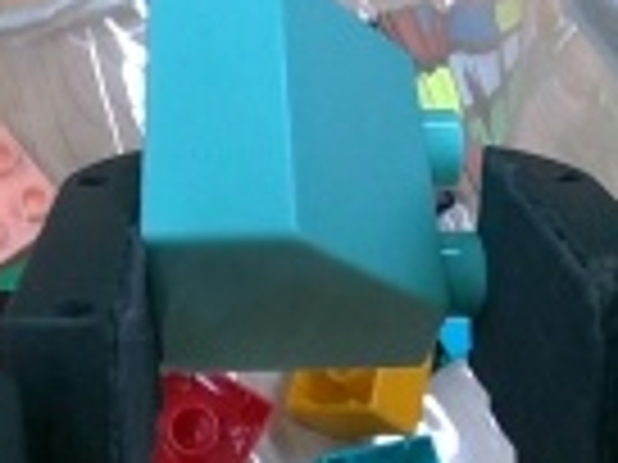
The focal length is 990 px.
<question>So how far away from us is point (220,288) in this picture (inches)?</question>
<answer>3.5</answer>
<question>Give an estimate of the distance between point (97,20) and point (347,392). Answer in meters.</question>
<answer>0.143</answer>
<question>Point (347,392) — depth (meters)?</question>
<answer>0.264</answer>
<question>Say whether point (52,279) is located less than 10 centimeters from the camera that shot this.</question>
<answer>Yes</answer>
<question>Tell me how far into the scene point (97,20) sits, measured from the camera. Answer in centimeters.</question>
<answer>31.1</answer>
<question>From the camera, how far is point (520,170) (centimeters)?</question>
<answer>9.5</answer>
